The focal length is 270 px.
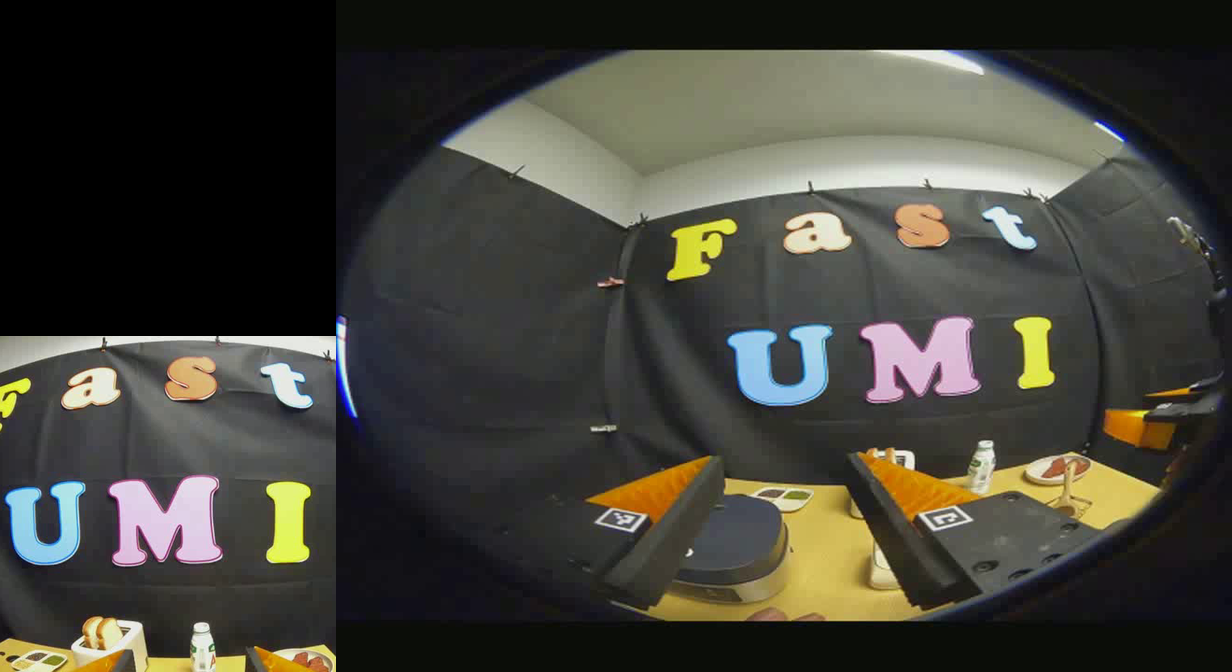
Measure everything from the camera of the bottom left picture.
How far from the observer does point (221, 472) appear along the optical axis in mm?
876

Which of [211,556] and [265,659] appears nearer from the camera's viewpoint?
[265,659]

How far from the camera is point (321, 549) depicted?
31.45 inches

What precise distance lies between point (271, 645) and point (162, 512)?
671mm

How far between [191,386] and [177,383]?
5.9 cm

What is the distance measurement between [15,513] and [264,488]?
2.982ft

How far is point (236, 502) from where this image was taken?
0.851 m

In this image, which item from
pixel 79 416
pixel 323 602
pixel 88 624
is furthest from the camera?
pixel 79 416

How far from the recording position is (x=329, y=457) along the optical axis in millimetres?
863

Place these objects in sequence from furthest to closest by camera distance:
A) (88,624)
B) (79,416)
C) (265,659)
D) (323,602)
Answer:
(79,416), (323,602), (88,624), (265,659)

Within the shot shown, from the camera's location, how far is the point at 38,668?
1.726ft

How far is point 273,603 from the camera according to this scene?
774 millimetres

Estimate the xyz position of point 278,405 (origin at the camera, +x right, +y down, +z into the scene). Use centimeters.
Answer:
(43.0, -46.8, 92.1)

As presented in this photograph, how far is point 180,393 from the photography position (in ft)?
3.153

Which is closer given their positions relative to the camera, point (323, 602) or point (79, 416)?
point (323, 602)

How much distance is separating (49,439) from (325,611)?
1284 mm

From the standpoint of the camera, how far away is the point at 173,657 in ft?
2.488

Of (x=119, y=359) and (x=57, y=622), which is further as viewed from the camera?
(x=119, y=359)

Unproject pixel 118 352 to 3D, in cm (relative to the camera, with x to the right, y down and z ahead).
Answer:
(-24.9, -81.2, 100.7)

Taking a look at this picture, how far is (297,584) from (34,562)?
94.0 centimetres

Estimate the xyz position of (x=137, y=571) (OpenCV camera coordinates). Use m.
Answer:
(-0.103, 0.250, 0.827)

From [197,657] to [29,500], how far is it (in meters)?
0.805

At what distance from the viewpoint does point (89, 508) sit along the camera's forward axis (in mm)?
874
